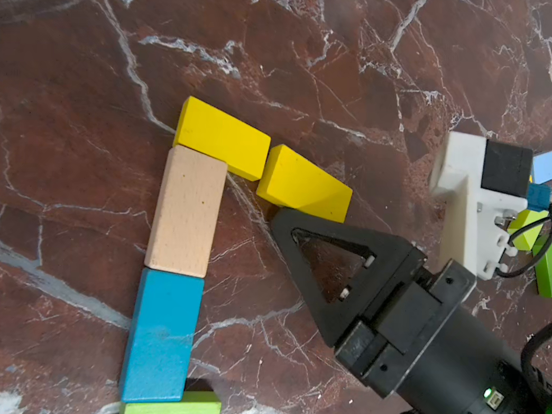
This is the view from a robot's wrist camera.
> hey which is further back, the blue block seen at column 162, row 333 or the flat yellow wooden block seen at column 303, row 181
flat yellow wooden block
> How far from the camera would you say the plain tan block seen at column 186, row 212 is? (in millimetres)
185
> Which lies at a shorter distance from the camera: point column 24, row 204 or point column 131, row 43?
point column 24, row 204
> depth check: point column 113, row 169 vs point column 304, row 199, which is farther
point column 304, row 199
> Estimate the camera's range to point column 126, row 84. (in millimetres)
188
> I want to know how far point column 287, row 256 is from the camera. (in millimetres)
205
